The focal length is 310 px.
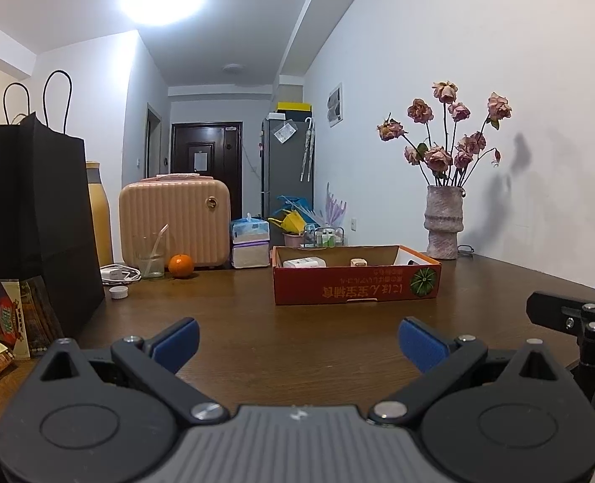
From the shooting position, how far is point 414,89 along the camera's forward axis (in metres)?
1.359

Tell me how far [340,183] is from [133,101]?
2.250 m

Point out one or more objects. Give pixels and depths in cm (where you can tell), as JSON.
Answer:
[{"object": "black paper bag", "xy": [38, 215], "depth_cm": 29.9}, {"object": "glass", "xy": [149, 255]}, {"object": "white cable", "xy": [120, 274]}, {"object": "white charger-like block", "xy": [304, 262]}, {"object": "brown table", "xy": [260, 332], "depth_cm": 43.8}, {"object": "pink case", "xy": [175, 219], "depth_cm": 75.6}]

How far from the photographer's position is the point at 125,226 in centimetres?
71.8

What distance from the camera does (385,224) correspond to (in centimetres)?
180.5

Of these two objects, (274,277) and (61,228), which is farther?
(274,277)

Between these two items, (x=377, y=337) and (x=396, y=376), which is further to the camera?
(x=377, y=337)

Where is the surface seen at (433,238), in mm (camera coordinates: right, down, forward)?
(442, -10, 955)

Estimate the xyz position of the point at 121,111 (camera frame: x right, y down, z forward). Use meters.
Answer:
(-1.675, -1.242, 2.459)

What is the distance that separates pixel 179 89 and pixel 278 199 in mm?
2697

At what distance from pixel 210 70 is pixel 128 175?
2.025 m

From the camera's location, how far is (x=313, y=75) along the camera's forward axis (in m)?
3.243

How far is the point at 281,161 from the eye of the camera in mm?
3328

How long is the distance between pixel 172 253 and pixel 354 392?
61.9 cm

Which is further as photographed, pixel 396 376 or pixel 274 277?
pixel 274 277

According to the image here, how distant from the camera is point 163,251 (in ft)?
2.420

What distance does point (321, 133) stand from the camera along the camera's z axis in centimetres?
302.7

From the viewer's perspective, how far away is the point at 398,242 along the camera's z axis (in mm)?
1646
